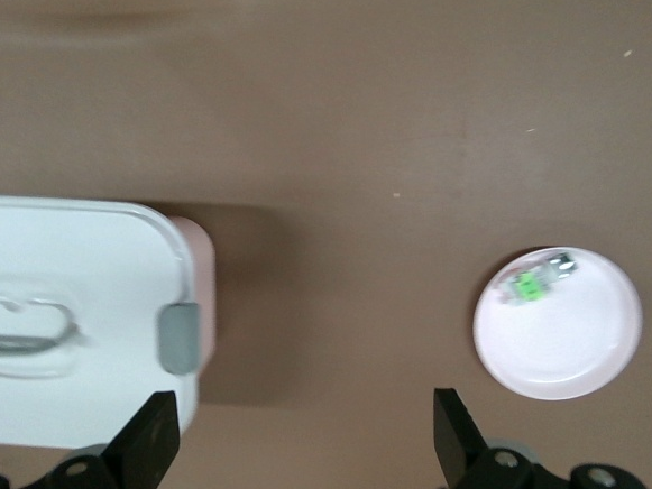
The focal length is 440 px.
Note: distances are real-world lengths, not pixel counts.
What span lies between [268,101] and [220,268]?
210 millimetres

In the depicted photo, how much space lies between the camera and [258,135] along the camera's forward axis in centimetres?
51.4

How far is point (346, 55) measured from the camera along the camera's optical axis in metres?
0.491

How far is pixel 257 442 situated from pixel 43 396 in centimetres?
26.6

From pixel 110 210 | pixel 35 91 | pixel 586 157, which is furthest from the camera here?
pixel 35 91

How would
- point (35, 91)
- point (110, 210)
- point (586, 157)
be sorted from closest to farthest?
point (110, 210) → point (586, 157) → point (35, 91)

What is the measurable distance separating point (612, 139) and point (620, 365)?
26.2 cm

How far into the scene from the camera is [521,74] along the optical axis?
0.477 meters

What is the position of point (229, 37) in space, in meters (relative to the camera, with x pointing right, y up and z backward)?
(-0.112, 0.240, -0.500)

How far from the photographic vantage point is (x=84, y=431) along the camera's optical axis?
0.414m

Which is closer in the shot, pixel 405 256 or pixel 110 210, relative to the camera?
pixel 110 210

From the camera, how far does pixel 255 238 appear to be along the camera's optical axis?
0.532 metres

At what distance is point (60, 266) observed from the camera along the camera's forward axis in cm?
39.2

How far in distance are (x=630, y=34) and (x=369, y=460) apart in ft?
1.933

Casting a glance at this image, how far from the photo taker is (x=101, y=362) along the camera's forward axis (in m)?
0.401

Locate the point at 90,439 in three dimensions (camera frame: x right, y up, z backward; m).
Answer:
(-0.224, -0.185, -0.415)

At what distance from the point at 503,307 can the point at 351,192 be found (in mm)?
228

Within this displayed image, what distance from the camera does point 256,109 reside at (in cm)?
50.9

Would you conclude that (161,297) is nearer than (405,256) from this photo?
Yes

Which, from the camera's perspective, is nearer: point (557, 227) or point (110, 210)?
point (110, 210)

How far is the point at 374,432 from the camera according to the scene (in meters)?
0.557

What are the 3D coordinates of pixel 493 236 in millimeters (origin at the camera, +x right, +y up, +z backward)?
(197, 10, -507)

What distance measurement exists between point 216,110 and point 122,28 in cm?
14.5
